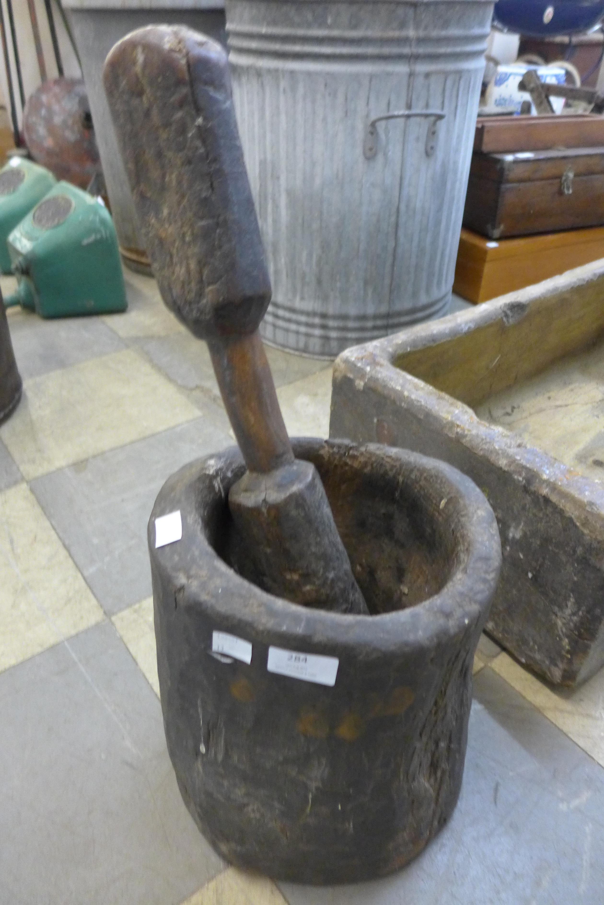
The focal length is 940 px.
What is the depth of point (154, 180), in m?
0.733
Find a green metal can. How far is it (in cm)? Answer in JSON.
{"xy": [66, 256], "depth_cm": 185.5}
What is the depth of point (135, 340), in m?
1.882
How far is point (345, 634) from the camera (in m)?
0.765
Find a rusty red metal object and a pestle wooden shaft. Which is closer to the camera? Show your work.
Rusty red metal object: at (61, 130), depth ~ 245.8 cm
Pestle wooden shaft: at (221, 292), depth ~ 74.5 cm
Depths: 74.5 < 245.8
Closer to the camera: pestle wooden shaft
